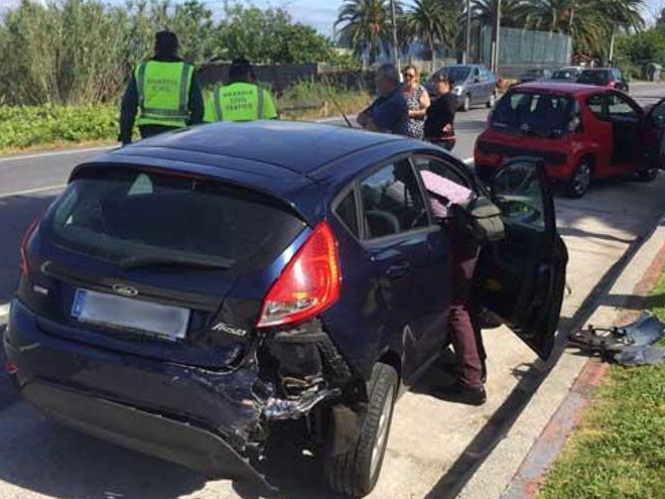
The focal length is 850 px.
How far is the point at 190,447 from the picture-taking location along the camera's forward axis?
10.4ft

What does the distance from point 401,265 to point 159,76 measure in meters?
4.15

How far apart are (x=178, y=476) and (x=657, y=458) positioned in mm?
2172

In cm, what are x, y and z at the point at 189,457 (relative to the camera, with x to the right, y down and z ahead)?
(-53, 77, 319)

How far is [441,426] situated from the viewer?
4.50 m

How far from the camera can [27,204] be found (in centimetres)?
1005

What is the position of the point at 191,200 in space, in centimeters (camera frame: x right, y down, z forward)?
(-57, -20, 346)

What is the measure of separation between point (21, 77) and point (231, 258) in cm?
2063

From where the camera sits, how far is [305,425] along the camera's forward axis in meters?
3.49

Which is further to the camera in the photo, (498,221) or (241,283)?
(498,221)

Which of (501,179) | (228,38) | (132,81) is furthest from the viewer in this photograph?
(228,38)

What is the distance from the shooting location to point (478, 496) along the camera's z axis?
350cm

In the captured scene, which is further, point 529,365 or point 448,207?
point 529,365

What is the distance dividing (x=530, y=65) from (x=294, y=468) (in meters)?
52.0

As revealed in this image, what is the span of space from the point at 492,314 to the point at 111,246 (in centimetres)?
239

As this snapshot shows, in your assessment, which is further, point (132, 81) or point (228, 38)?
point (228, 38)

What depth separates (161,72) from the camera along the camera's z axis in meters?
7.26

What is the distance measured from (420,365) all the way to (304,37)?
4799cm

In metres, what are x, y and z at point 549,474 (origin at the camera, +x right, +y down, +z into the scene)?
(0.95, 0.99, 3.68)

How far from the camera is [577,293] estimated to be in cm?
706

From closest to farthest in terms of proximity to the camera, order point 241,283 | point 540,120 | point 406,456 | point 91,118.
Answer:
point 241,283
point 406,456
point 540,120
point 91,118

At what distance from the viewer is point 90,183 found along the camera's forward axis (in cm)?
372

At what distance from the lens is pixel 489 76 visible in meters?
31.2
